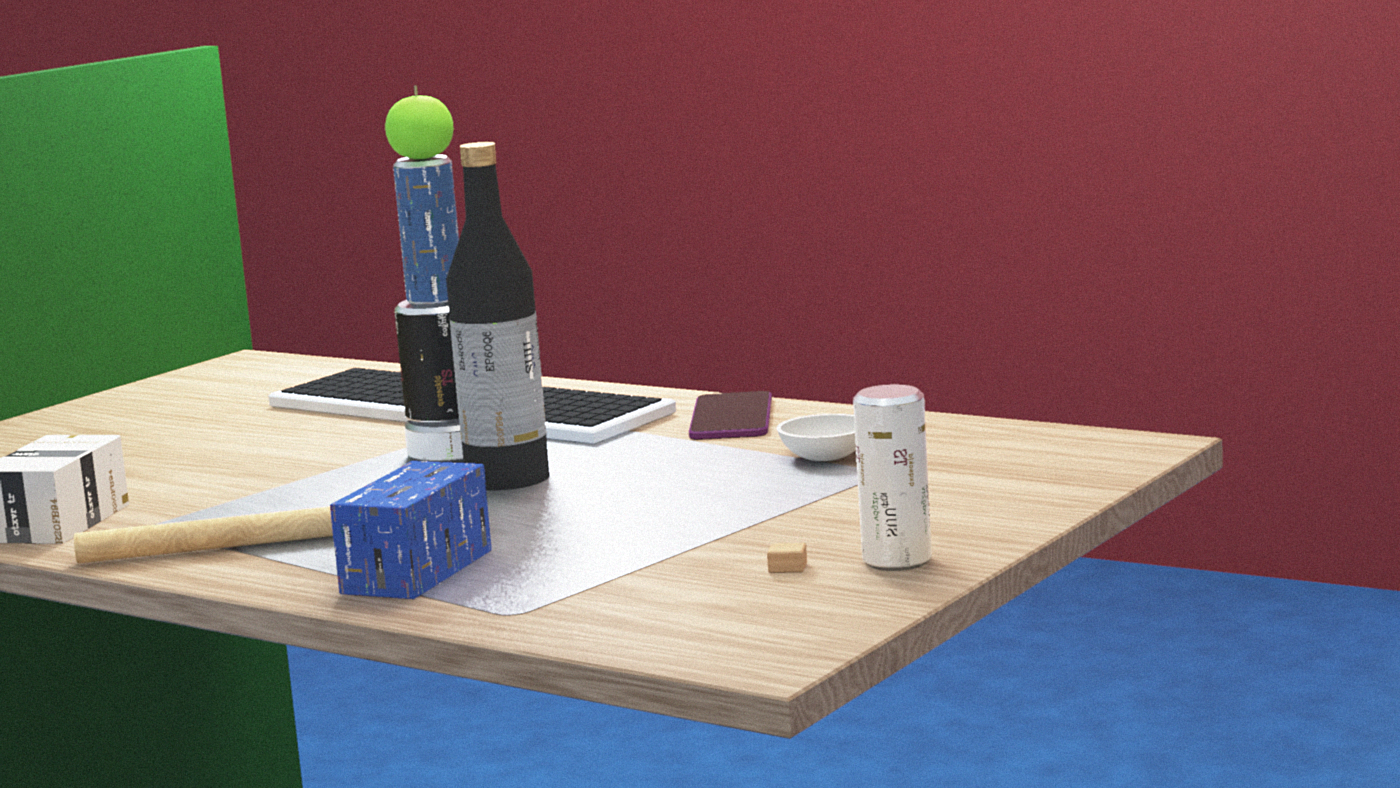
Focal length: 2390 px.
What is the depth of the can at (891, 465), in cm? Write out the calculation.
Physical span ≈ 14.0 cm
Edges: (888, 385), (897, 570)
Apparent span = √((897 - 888)² + (570 - 385)²) = 185 px
Depth = focal length · physical span / apparent span = 2390 · 14.0 / 185 = 180.9 cm
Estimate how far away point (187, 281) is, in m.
2.724
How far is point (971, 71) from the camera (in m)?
4.281
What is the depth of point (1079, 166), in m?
4.213
